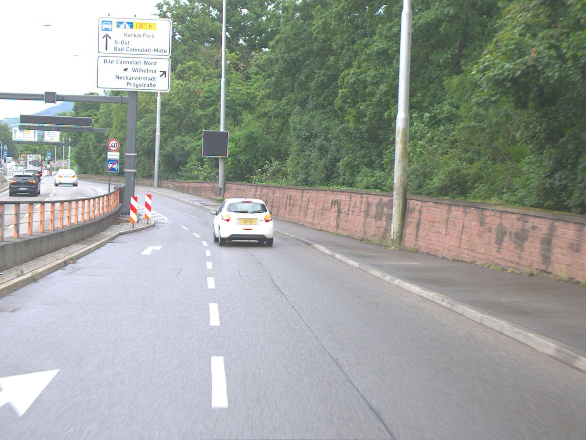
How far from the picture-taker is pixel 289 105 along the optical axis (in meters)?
74.5

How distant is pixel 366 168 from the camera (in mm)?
49871

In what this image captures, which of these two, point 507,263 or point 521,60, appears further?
point 507,263

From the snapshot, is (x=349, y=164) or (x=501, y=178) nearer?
(x=501, y=178)

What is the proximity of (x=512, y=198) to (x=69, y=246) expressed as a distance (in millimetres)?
10995

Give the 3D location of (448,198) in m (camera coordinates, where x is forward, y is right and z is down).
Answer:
(34.01, 4.22, -0.58)

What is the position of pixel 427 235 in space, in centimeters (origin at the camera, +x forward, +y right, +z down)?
(3393, 363, 42)

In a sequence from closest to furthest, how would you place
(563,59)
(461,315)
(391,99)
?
(461,315), (563,59), (391,99)

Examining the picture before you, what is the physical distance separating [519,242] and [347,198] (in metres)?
21.6

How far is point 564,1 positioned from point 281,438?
17.7m

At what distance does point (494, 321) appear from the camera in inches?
593

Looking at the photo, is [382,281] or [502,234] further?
[502,234]

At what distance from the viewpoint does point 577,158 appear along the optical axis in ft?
80.5

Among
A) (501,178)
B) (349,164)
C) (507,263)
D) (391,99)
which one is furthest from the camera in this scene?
(349,164)

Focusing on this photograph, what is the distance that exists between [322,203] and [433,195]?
13.9m

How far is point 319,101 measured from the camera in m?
66.5

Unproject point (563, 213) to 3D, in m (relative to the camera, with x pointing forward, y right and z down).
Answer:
(23.58, 5.07, -0.12)

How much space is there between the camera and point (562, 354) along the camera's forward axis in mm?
12104

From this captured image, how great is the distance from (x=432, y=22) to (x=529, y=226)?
2009cm

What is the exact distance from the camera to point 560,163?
24.7 meters

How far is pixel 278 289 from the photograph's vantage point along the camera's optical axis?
2059cm

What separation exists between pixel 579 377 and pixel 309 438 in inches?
146

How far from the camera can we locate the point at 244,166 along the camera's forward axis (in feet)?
258
